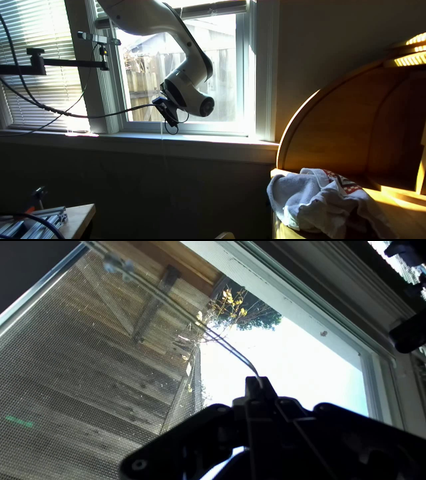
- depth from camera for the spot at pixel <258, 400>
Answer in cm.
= 13.0
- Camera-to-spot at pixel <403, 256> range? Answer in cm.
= 28.4
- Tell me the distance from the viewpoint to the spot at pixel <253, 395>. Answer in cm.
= 14.0
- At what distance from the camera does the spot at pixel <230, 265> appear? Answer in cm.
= 43.7
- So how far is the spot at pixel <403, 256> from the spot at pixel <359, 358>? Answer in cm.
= 29.1
